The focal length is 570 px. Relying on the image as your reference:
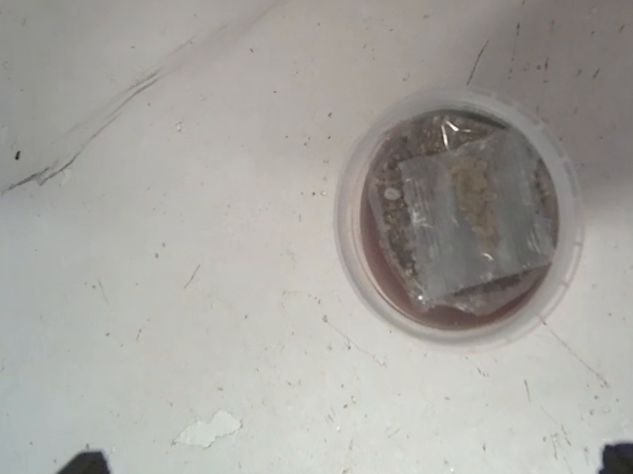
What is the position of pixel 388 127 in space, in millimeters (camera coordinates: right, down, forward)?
(22, -31, 164)

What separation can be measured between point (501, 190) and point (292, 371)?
0.134 meters

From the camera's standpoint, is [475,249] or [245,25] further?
[245,25]

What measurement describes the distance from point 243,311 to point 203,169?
0.064m

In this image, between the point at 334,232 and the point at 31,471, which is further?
the point at 31,471

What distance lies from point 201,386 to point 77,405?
7.7 cm

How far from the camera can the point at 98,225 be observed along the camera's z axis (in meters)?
0.300

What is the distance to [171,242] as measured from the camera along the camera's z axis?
280mm

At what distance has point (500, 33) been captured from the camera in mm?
207

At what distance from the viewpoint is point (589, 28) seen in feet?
0.632

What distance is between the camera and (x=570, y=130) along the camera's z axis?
0.198 meters

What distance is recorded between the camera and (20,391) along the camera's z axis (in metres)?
0.327

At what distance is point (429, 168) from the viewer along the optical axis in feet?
0.529

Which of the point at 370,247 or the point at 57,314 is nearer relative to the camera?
the point at 370,247

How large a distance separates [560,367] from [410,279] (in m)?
0.079

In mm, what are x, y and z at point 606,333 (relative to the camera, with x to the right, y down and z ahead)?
(102, 30, 197)

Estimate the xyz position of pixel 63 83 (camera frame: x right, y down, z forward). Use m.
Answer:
(-0.136, -0.079, 0.310)

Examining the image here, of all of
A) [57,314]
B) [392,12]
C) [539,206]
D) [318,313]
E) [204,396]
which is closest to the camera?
[539,206]

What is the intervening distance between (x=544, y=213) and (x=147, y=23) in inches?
8.70

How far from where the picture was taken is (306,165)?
246 mm

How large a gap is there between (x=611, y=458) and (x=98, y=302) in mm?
261

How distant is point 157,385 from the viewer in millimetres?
286

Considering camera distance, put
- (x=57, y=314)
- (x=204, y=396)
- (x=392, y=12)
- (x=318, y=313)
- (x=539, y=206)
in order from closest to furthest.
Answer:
1. (x=539, y=206)
2. (x=392, y=12)
3. (x=318, y=313)
4. (x=204, y=396)
5. (x=57, y=314)
